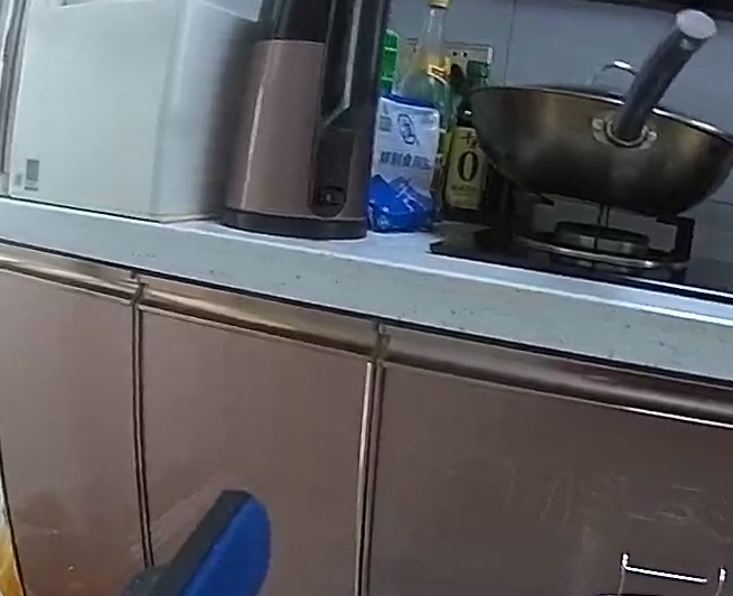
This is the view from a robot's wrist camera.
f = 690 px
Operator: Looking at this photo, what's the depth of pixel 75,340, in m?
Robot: approximately 0.699 m
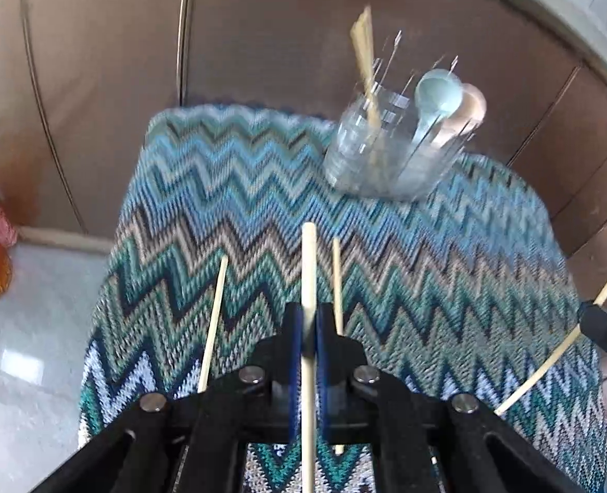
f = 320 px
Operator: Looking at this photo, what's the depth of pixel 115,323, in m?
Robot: approximately 0.210 m
